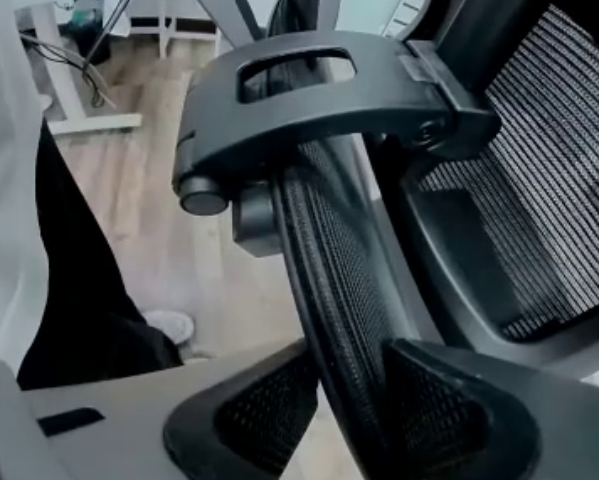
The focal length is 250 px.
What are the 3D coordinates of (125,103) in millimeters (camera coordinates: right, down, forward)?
(-870, -617, 1048)

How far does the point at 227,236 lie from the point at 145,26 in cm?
149.0

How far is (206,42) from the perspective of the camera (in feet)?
4.401

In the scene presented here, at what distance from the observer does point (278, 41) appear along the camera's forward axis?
4.52 inches

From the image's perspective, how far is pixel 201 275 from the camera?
87.9 centimetres

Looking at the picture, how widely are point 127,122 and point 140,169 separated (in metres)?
0.256

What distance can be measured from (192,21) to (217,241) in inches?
61.34

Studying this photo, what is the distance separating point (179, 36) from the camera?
1.288m

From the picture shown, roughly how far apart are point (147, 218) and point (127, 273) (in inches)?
8.21

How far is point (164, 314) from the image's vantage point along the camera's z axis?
0.798 metres

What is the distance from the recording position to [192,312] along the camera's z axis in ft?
2.723

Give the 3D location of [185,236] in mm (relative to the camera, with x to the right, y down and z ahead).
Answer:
(-409, -7, 912)

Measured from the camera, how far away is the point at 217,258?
0.915 m

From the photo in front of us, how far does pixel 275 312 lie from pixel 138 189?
687mm

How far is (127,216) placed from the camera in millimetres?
877

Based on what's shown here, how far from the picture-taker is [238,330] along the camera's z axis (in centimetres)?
84.3

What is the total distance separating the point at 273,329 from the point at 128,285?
0.502 metres

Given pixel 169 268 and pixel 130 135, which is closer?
pixel 169 268

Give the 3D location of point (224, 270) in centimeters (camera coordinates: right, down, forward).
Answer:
(-26.3, 10.7, 90.5)
